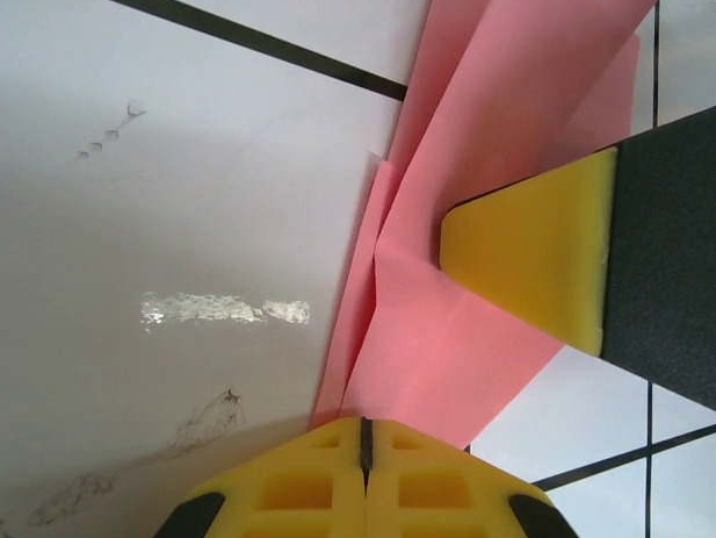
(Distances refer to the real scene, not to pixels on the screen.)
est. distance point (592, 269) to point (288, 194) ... 5.6 cm
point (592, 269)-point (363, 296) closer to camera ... Point (592, 269)
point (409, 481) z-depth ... 6.9 cm
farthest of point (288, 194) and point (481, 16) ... Point (481, 16)
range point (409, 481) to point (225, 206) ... 5.5 cm
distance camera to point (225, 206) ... 8.2 cm
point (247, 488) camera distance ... 6.5 cm
